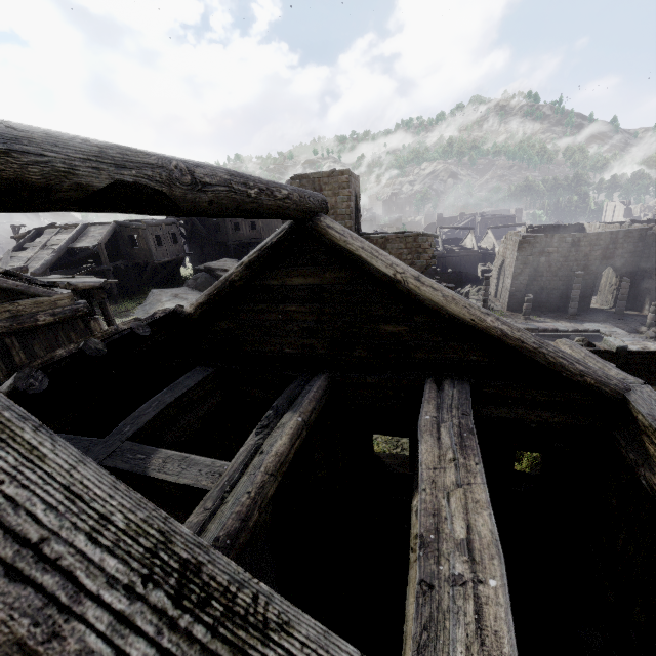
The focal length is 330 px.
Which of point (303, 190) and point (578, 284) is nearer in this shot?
point (303, 190)

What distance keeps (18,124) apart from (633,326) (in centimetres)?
3449

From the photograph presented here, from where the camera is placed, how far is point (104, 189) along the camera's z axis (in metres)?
2.02

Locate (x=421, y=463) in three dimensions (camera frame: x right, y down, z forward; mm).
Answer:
(959, 1389, 3355)

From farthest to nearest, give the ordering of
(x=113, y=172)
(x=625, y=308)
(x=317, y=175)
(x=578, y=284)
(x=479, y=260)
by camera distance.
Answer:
(x=479, y=260), (x=625, y=308), (x=578, y=284), (x=317, y=175), (x=113, y=172)

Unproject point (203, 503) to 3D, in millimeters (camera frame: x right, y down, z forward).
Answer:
(-1214, 1714, 3197)

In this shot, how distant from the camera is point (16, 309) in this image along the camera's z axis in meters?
9.30

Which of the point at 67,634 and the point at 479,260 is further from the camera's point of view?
the point at 479,260

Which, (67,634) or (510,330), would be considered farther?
(510,330)

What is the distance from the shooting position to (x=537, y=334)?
83.6ft

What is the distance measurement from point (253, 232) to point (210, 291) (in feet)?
110

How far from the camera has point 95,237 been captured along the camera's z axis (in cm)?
2417

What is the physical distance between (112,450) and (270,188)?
3.66 meters

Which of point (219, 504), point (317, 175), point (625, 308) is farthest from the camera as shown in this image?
point (625, 308)

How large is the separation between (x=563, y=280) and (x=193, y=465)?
34.6m

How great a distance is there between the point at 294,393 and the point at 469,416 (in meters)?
2.47

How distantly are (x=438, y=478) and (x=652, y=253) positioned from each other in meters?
35.8

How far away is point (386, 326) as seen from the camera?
511 centimetres

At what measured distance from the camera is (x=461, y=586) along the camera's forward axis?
2336mm

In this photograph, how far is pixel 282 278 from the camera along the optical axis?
17.6 feet

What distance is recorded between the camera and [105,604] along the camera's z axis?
1.87 feet

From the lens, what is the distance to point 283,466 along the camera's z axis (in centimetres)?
379

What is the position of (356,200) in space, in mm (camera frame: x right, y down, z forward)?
(2250, -10189, 26188)
